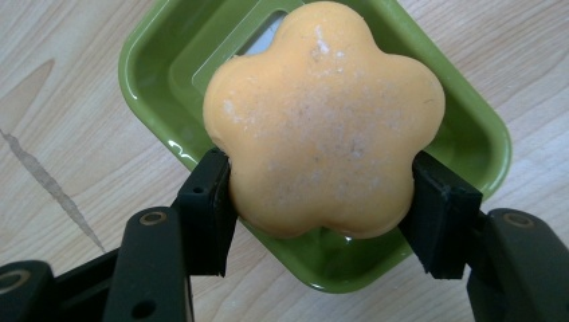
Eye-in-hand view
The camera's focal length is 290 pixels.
The green soap dish at (191, 34) sits 5 inches from the camera.
The straight-line distance between the flower-shaped soap at (325, 108) and the green soap dish at (191, 34) is 3 inches.
The range from the camera to the flower-shaped soap at (325, 108) is 3 inches.
